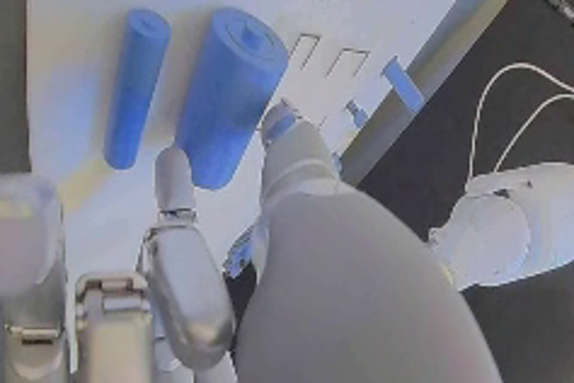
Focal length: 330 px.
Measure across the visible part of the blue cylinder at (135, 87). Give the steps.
Physical span ≈ 4.9 cm
Endpoints: (120, 169), (151, 10)
Span in the image = √((151 - 120)² + (169 - 10)²) = 162 px
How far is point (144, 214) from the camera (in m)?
0.185
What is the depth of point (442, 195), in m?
0.723
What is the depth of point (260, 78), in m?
0.112
